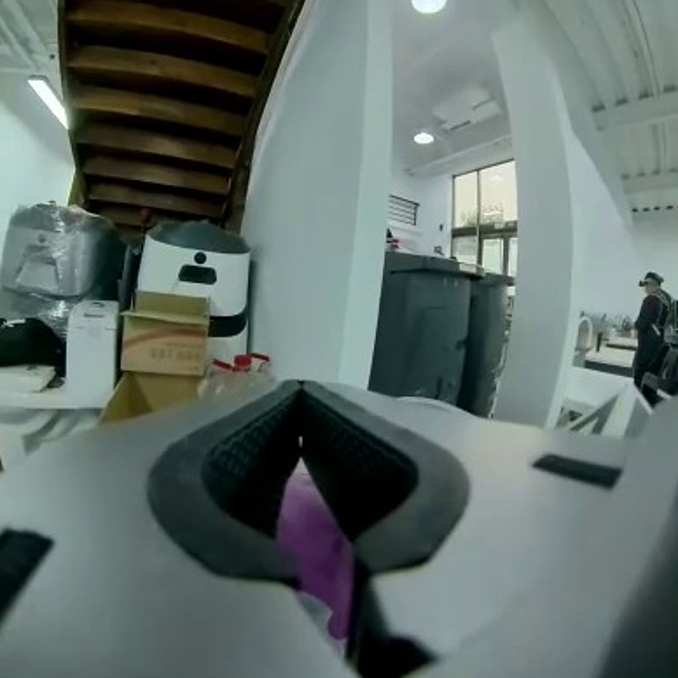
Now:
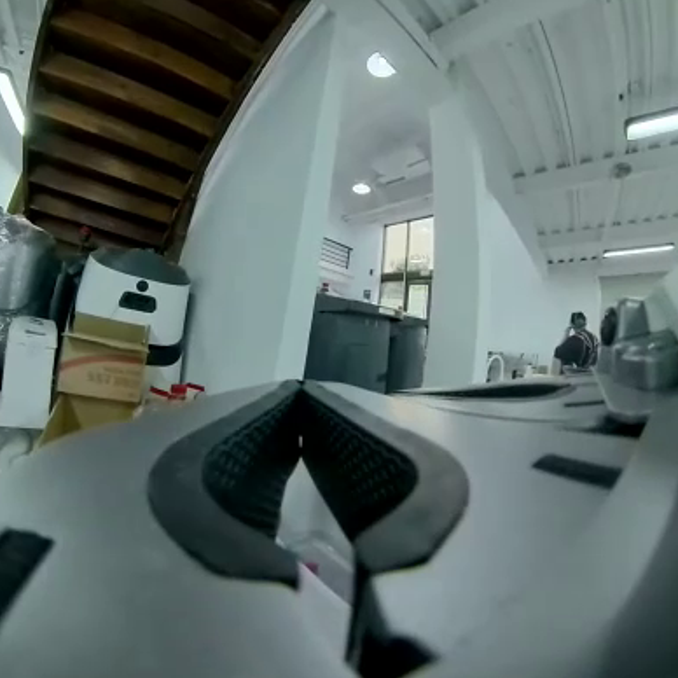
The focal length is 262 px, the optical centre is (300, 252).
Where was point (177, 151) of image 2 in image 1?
[221, 118]
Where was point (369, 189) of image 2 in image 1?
[432, 138]
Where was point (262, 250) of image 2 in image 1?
[321, 207]
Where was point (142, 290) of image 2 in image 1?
[200, 263]
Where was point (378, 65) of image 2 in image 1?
[424, 0]
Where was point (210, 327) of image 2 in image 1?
[274, 295]
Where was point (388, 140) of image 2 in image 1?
[447, 82]
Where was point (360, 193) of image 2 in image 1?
[423, 143]
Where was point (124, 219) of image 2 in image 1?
[182, 195]
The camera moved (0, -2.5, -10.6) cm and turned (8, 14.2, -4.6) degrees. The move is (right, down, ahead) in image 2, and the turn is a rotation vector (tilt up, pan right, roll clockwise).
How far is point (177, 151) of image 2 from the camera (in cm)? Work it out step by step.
Same point in image 1: (221, 118)
Lens distortion: too large to triangulate
Depth by eye ≈ 163.9 cm
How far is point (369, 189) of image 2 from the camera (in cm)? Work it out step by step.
Same point in image 1: (432, 138)
Lens distortion: too large to triangulate
Depth by eye ≈ 713.6 cm
